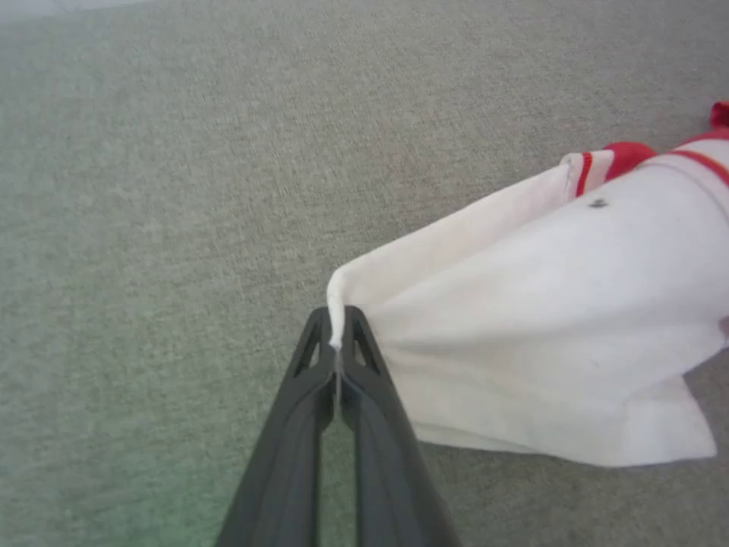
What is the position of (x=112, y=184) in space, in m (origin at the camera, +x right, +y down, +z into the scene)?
(-0.100, -0.035, 0.142)

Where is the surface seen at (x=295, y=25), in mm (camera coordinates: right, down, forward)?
(-40, -142, 208)

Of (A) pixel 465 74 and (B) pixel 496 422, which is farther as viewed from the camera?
(A) pixel 465 74

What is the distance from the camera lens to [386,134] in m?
0.167

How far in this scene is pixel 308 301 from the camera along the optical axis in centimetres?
12.6

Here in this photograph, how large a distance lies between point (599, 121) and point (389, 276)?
0.151 metres

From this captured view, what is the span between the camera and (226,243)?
0.134 metres

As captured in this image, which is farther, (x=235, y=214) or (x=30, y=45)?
(x=30, y=45)

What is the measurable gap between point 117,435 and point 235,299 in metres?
0.051

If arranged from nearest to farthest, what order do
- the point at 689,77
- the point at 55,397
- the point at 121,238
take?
the point at 55,397, the point at 121,238, the point at 689,77

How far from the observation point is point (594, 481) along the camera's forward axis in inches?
4.50

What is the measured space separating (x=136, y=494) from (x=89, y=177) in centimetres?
11.8

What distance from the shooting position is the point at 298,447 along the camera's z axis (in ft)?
0.202

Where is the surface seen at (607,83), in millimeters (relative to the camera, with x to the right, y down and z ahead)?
(135, -106, 206)

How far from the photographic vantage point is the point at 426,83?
189 millimetres

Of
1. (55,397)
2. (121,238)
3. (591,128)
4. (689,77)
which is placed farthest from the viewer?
(689,77)

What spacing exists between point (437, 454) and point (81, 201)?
155mm

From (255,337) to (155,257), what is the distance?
4.8 cm

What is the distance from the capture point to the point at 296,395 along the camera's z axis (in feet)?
0.233

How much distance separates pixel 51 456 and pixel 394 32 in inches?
9.67

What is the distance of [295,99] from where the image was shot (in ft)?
0.572

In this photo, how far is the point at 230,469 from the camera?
0.104 m

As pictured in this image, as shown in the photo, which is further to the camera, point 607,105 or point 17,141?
point 607,105
